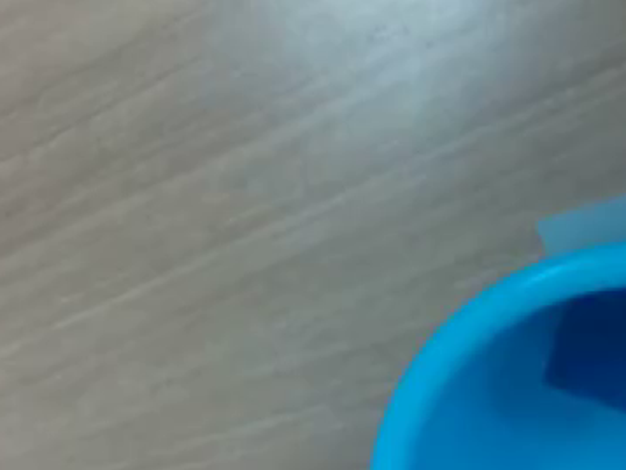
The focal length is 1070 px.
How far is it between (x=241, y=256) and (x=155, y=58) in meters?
0.053

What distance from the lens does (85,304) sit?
29.1 centimetres

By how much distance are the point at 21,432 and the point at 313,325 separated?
0.301 feet

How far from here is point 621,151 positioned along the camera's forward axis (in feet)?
0.792

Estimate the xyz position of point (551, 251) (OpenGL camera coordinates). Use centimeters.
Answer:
(5.6, -0.4, -24.9)

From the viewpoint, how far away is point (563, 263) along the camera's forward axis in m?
0.174

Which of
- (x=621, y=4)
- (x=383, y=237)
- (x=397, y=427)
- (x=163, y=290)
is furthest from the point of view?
(x=163, y=290)

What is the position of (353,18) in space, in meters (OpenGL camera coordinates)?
(0.010, 0.051, -0.258)

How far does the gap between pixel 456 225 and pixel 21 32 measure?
122mm

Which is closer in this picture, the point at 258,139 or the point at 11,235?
the point at 258,139

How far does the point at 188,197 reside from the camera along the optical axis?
0.909 ft

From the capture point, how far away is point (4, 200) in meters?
0.294

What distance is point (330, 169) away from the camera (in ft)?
0.867

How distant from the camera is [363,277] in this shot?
265mm

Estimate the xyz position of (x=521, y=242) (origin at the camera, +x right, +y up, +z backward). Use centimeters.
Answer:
(4.9, -0.2, -25.1)

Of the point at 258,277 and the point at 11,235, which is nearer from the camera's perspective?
the point at 258,277

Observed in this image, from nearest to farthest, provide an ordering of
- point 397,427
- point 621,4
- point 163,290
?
point 397,427
point 621,4
point 163,290

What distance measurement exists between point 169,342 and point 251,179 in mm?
50

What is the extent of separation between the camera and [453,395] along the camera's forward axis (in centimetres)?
20.9

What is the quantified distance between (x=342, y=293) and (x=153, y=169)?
58mm

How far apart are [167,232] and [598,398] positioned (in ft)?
0.394

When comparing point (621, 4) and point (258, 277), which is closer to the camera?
point (621, 4)

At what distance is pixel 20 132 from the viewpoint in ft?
0.951
